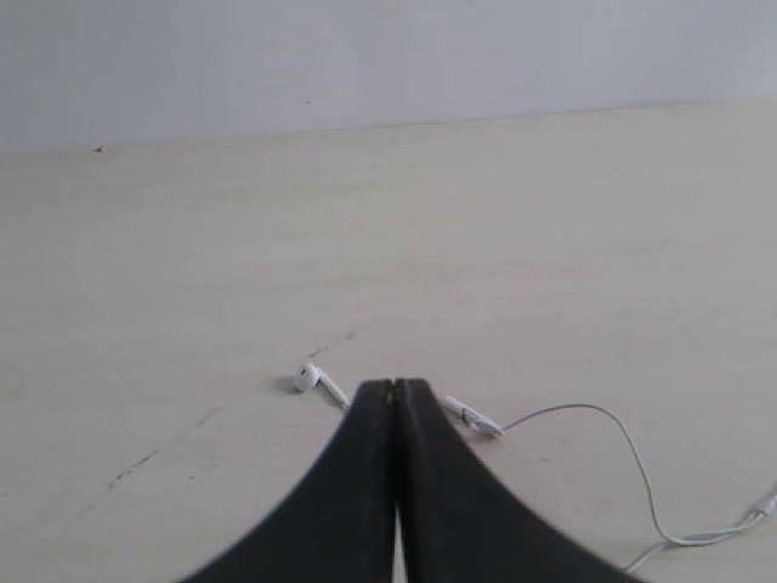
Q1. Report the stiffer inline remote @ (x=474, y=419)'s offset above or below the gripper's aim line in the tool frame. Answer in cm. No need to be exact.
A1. Go 12 cm down.

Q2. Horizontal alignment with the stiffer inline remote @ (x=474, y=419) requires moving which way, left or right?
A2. That's right.

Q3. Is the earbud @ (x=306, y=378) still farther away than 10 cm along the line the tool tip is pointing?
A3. yes

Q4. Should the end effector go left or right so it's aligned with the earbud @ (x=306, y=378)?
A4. Left, judging by the image.

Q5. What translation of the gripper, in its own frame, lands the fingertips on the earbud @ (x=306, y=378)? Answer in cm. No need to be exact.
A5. Move 5 cm left, 12 cm down and 21 cm forward.

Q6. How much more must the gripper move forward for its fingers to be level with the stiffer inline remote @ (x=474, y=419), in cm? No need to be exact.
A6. 18 cm from the fingertips.

